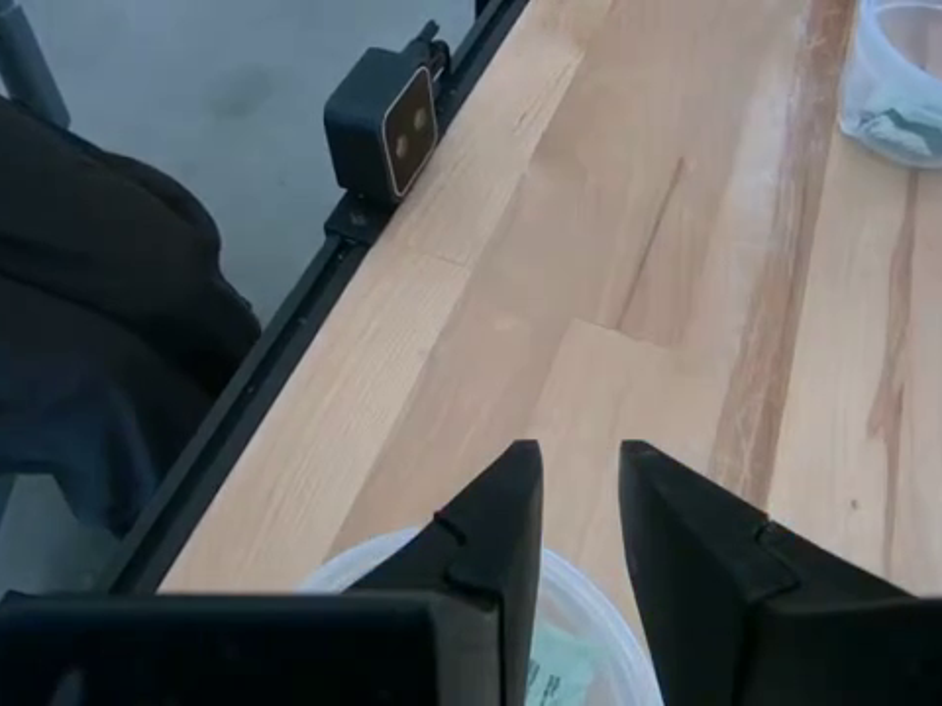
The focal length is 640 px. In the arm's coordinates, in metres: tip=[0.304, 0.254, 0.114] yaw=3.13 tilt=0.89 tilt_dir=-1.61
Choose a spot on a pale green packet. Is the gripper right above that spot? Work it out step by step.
Pale green packet: pixel (562, 655)
Spot straight below the gripper: (530, 594)
Error right in the image ≈ 0.008 m
Error up in the image ≈ -0.020 m
Image right, in the arm's axes = (cos(yaw), sin(yaw)) = (cos(3.13), sin(3.13)) = (-1.000, 0.012)
Image up, in the arm's axes = (-sin(yaw), cos(yaw)) = (-0.012, -1.000)
Move = error right * image right + error up * image up = 0.008 * (-1.000, 0.012) + (-0.020) * (-0.012, -1.000) = (-0.008, 0.020) m
Goal = tip + move = (0.304, 0.254) + (-0.008, 0.020) = (0.296, 0.274) m
Length of the move = sqrt((-0.008)^2 + 0.020^2) = 0.022 m
Lined up (within 0.02 m)? 0.022 >= 0.02, so no
